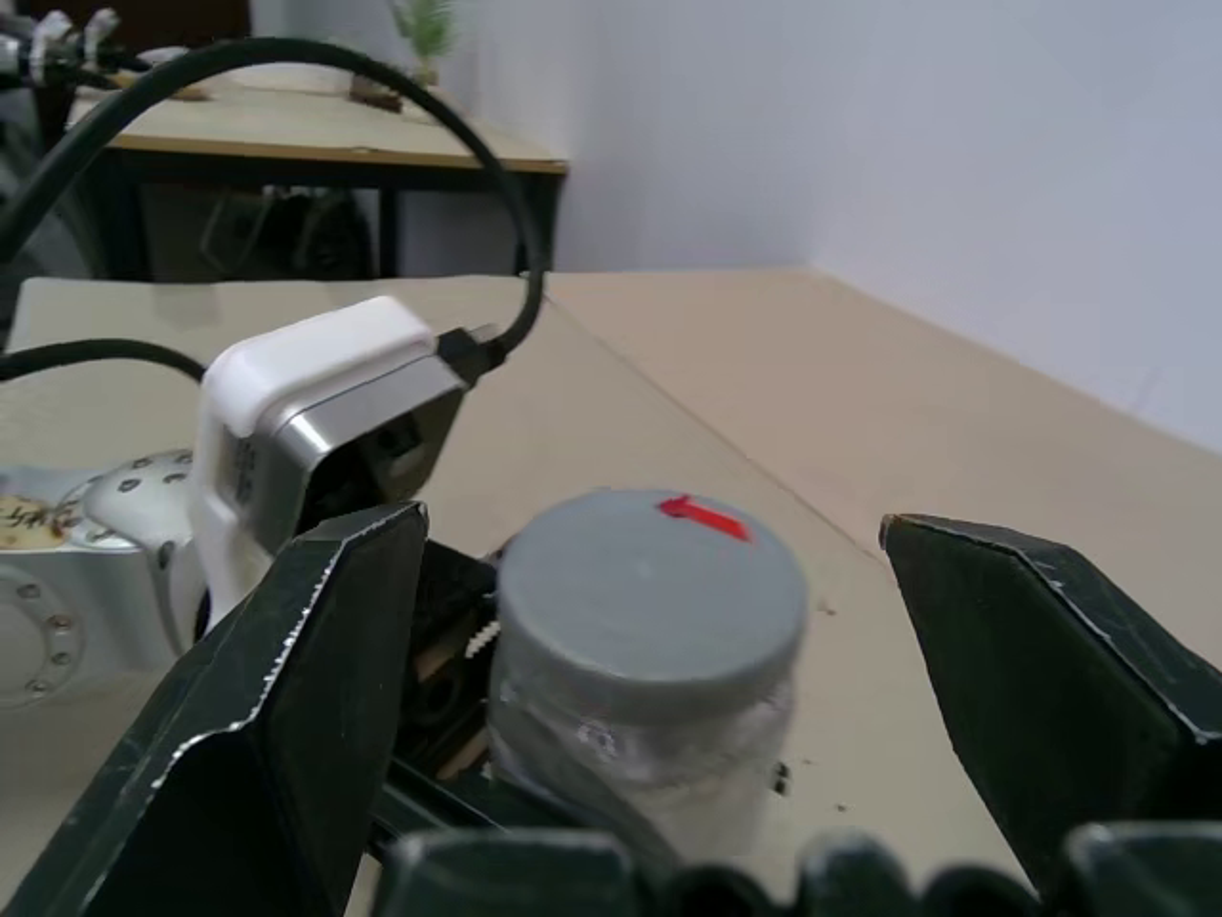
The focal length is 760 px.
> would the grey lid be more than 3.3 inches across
no
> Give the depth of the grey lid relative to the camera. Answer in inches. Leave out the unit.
4.0
